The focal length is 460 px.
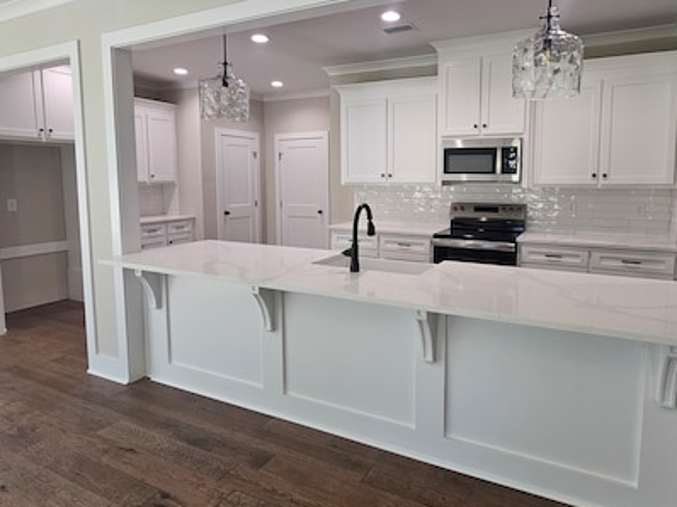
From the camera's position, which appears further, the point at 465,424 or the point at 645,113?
the point at 645,113

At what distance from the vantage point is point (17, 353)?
389cm

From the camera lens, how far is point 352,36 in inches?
151

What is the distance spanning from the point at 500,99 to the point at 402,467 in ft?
9.79

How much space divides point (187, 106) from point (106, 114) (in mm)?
3140

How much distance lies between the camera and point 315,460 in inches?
91.2

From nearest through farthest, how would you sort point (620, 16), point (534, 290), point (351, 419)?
1. point (534, 290)
2. point (351, 419)
3. point (620, 16)

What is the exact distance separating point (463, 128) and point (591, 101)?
1026mm

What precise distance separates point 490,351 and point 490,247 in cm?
194

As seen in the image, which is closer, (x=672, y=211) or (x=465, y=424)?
(x=465, y=424)

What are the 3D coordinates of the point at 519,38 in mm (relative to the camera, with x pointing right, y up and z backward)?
(1483, 1754, -3601)

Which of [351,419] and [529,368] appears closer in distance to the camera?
[529,368]

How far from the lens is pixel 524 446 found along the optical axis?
2.03 m

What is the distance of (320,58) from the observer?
15.0 ft

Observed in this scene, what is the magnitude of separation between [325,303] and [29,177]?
4.27m

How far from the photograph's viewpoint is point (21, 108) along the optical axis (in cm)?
439

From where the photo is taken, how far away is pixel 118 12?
9.46ft

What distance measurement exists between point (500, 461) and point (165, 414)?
6.17 ft

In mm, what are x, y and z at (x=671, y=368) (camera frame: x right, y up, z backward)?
(1229, -421, -1644)

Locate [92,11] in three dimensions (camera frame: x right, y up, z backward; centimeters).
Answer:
(-155, 155, -301)

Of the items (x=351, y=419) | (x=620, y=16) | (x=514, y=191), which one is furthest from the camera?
(x=514, y=191)

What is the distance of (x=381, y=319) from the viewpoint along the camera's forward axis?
2313mm

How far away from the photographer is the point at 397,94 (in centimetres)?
440
